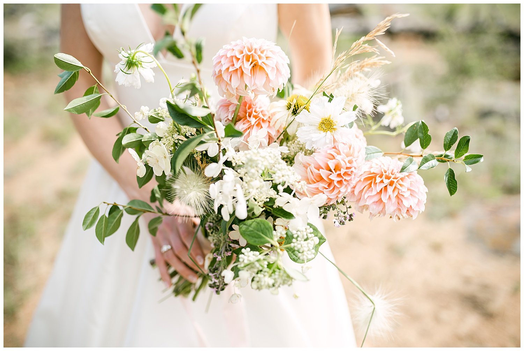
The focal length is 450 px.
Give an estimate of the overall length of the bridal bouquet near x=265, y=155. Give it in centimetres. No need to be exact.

Roughly 48 centimeters.

